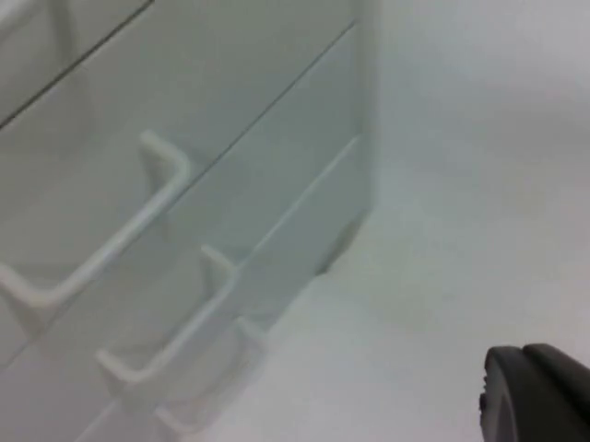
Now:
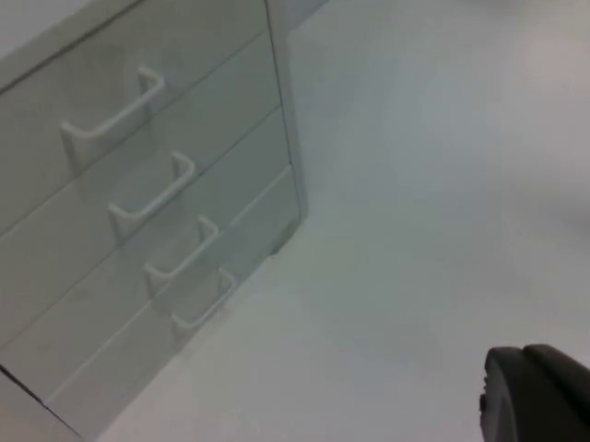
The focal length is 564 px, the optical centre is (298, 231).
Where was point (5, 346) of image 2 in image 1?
out of view
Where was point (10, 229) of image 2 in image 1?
out of view
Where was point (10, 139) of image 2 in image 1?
out of view
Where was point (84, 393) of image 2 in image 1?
out of view
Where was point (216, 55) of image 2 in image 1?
out of view
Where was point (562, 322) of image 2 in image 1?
out of view
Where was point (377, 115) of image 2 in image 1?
[477, 37]
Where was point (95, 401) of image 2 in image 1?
out of view
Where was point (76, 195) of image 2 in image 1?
out of view
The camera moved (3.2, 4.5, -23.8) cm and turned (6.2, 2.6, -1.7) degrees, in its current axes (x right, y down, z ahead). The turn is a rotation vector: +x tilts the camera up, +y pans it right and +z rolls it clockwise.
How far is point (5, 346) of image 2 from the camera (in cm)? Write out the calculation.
Same point in image 1: out of view, so can't triangulate
Depth by eye ≈ 39.5 cm
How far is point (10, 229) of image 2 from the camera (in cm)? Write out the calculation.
Same point in image 1: out of view, so can't triangulate
Depth by eye ≈ 35.7 cm
